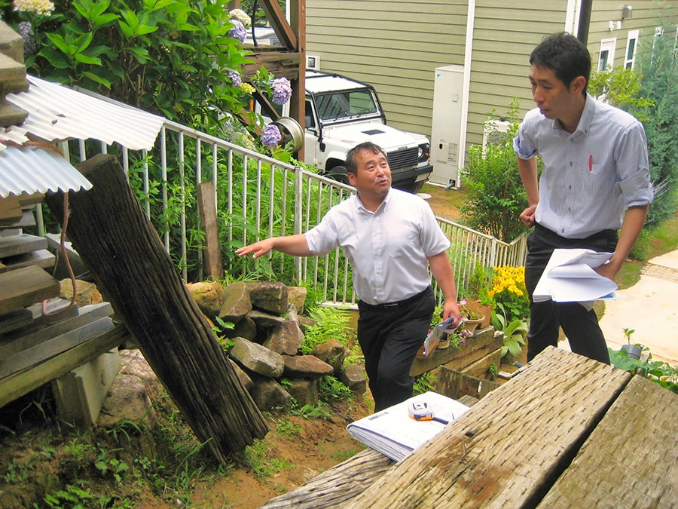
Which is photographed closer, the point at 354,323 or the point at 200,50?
the point at 200,50

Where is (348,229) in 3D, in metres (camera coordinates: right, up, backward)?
(0.05, 0.13, -3.68)

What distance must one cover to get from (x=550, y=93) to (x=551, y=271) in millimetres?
842

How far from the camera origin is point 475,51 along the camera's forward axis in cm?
1299

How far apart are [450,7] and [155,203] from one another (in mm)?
10706

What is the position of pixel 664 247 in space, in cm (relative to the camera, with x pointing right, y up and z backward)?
(529, 11, -1135)

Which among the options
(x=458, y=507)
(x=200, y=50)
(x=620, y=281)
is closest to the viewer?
(x=458, y=507)

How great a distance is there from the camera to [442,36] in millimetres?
13984

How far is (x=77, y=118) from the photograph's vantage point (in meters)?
2.17

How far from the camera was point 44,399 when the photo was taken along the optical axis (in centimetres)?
286

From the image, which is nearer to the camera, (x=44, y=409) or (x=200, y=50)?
(x=44, y=409)

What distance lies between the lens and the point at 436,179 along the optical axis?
14227 mm

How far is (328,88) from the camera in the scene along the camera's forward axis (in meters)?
12.1

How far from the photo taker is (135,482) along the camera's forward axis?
288 cm

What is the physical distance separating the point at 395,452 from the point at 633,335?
6.97 m

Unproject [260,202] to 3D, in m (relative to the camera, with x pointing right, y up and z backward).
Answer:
(-0.59, 0.39, -5.20)

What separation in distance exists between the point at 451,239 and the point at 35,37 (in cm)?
544

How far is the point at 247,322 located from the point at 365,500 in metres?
3.10

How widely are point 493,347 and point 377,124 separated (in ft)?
23.0

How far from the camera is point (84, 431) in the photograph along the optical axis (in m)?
2.85

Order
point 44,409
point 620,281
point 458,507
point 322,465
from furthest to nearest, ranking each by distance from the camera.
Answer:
point 620,281
point 322,465
point 44,409
point 458,507

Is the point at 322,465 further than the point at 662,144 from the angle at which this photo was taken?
No

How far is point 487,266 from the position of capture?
341 inches
